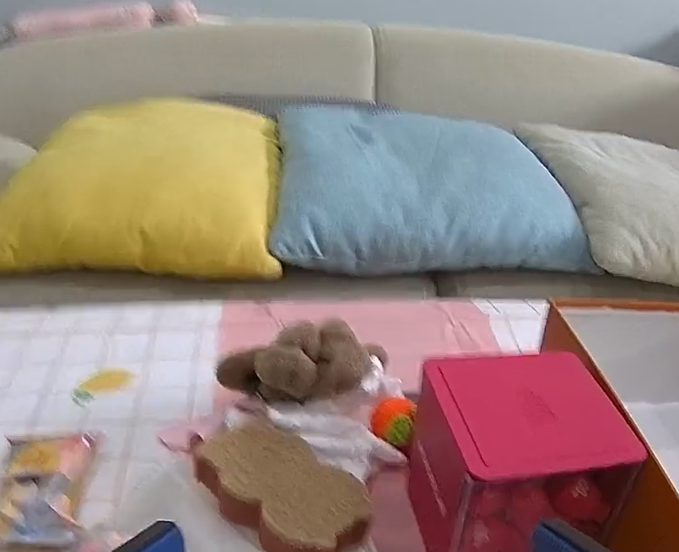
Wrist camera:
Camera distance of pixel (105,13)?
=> About 56.3 inches.
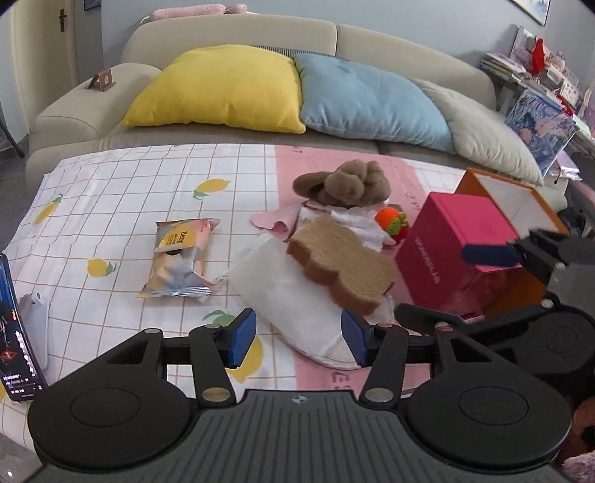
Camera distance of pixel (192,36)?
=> About 35.7 inches.
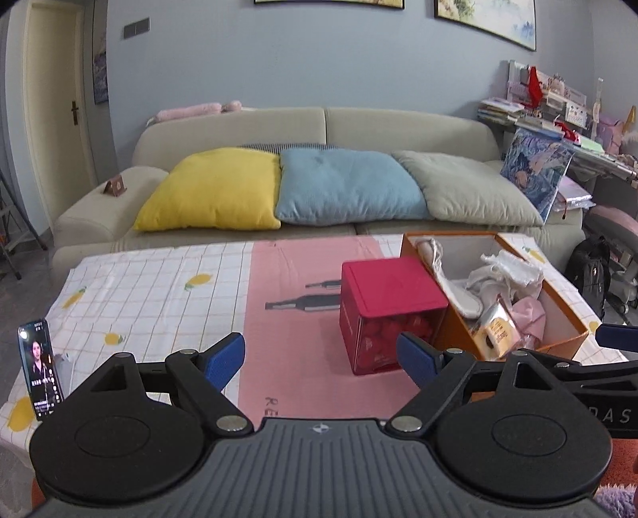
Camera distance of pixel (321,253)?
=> About 27.1 inches.
